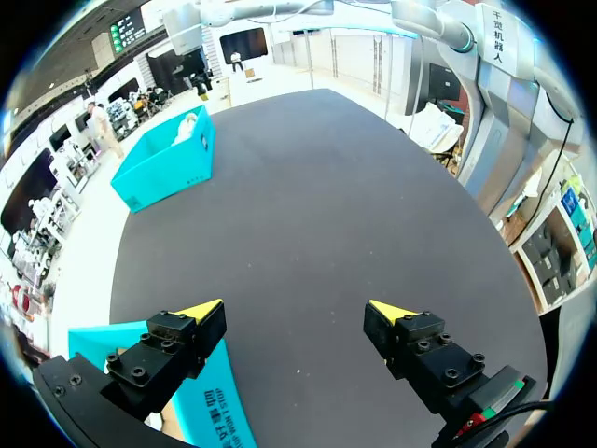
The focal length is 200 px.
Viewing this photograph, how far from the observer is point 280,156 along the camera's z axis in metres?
0.52

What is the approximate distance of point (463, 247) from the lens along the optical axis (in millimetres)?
298

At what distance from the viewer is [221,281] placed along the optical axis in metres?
0.32

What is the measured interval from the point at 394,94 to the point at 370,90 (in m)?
1.49

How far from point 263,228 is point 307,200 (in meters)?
0.11

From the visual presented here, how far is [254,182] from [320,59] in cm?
563.4

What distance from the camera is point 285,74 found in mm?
4475

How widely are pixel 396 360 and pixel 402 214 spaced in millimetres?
358

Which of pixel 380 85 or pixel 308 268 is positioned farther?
pixel 380 85

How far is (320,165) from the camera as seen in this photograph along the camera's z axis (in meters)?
0.47

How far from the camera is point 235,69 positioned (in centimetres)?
491.2

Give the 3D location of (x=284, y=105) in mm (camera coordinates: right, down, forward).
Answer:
(-59, -563, 780)

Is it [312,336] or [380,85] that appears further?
[380,85]

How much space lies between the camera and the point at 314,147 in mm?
529

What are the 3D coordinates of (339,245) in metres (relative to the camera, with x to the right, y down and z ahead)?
(0.074, 0.030, 0.339)

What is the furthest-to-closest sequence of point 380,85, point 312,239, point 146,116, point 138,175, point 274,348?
point 146,116 → point 380,85 → point 138,175 → point 312,239 → point 274,348

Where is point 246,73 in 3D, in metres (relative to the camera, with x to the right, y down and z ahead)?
(-1.660, -5.146, 4.889)

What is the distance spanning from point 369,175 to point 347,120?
32.8 cm

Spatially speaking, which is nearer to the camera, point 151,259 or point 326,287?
point 326,287

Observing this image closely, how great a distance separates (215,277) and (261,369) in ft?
0.58

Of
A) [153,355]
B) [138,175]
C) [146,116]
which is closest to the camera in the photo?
[153,355]

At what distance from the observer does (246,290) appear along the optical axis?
12.08 inches

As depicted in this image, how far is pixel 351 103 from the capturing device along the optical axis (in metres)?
0.75
